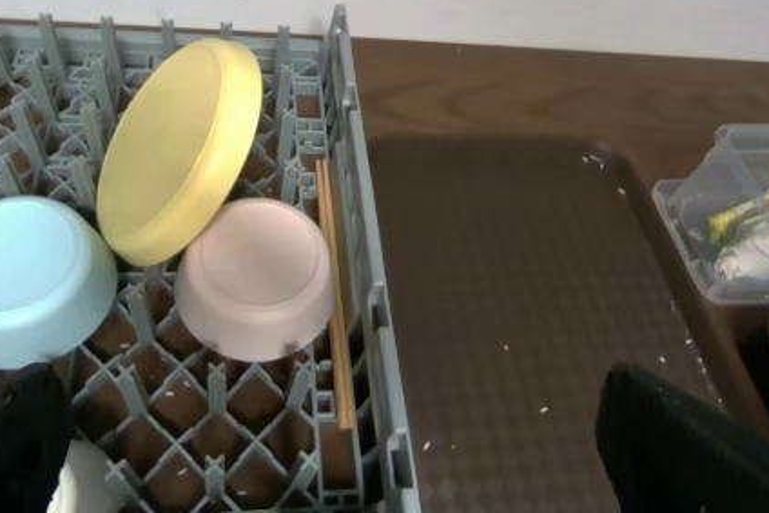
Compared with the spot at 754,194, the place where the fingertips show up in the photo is lower.
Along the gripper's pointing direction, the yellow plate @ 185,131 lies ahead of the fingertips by 30.7 centimeters.
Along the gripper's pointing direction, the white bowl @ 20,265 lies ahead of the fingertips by 24.4 centimeters.
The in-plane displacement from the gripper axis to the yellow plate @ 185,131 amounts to 9.5 centimeters to the left and 7.0 centimeters down.
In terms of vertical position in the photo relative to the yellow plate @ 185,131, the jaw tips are further down.
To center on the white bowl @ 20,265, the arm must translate left.
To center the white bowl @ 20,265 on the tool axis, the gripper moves 19.5 centimeters to the left and 13.8 centimeters down.
